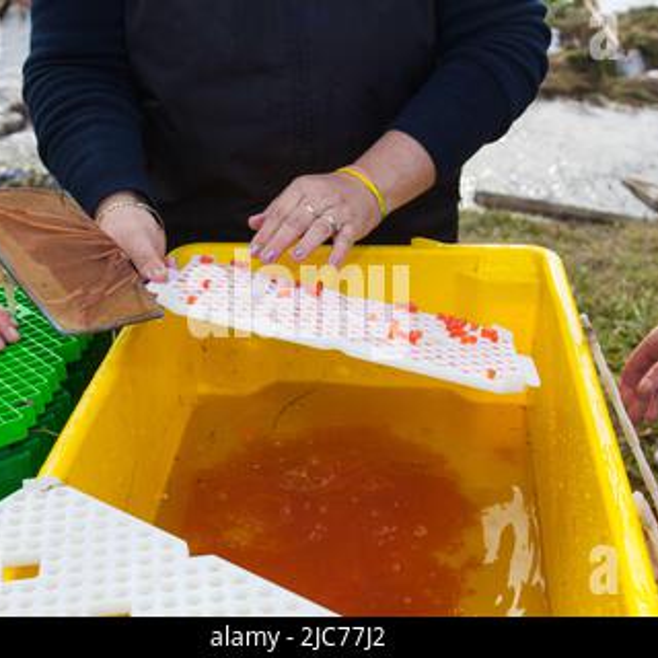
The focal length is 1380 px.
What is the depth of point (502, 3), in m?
1.46
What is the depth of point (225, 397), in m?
1.49
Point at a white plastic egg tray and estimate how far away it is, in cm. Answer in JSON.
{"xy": [66, 566], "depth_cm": 101.3}
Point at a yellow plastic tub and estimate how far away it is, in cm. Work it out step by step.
Pixel: (449, 420)
Edge pixels: (97, 377), (622, 463)
Size in the image = √((622 − 97)² + (463 − 377)²) = 532 px
Physical size ≈ 53.5 cm
Distance = focal length × physical size / size in the image = 1380 × 53.5 / 532 = 138.8 cm
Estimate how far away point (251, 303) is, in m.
1.35
